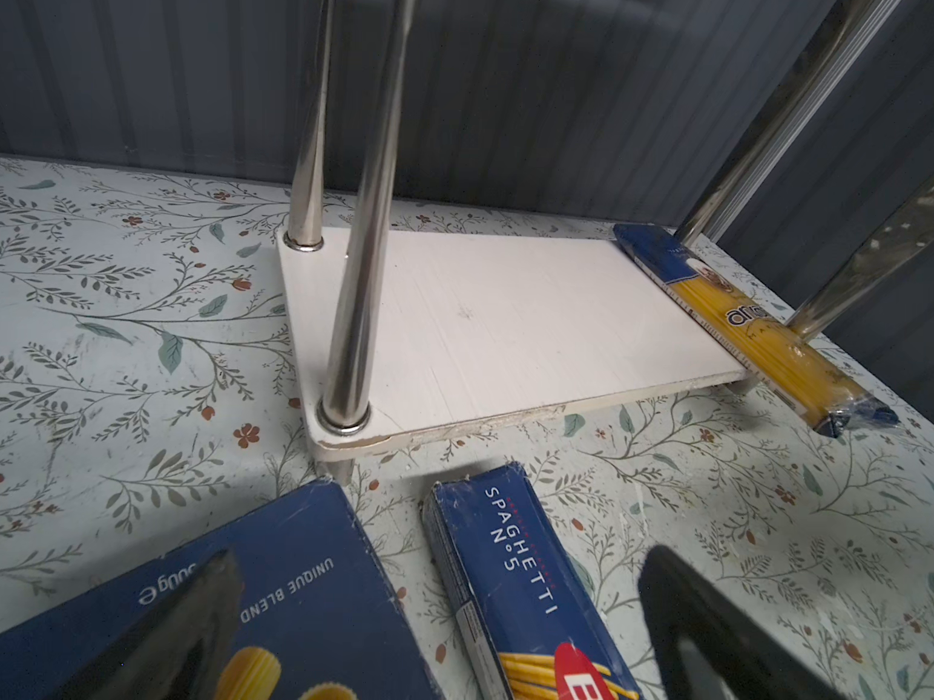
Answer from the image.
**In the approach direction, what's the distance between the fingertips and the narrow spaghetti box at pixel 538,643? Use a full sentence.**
Projected onto the approach axis, the distance from the fingertips to the narrow spaghetti box at pixel 538,643 comes to 5.3 cm.

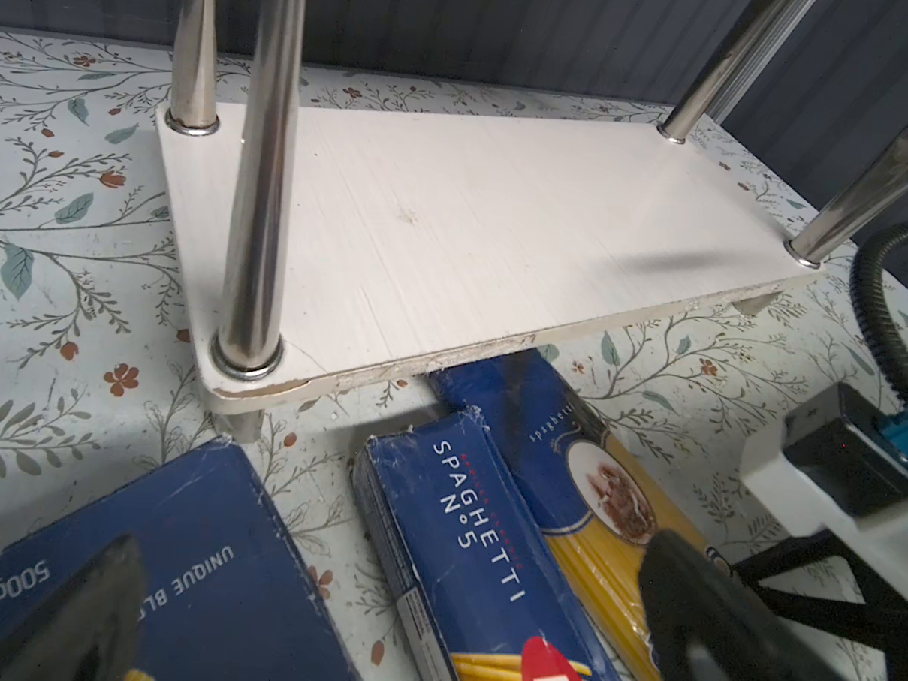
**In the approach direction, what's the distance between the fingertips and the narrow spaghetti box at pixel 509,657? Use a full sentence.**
Projected onto the approach axis, the distance from the fingertips to the narrow spaghetti box at pixel 509,657 comes to 4.7 cm.

